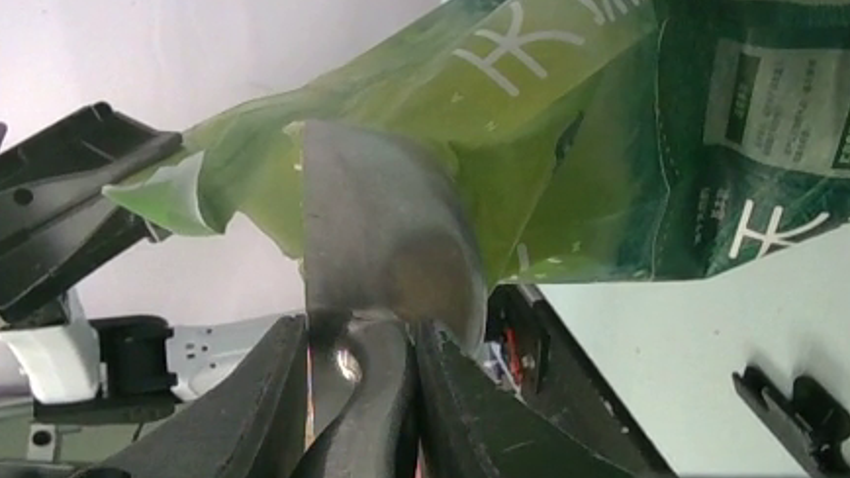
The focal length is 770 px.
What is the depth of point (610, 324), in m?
0.572
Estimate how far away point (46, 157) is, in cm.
38.3
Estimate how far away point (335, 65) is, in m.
0.949
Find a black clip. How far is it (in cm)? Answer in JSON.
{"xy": [813, 424], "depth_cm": 35.4}
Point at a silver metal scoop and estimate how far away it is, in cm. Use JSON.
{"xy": [390, 238], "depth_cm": 16.4}
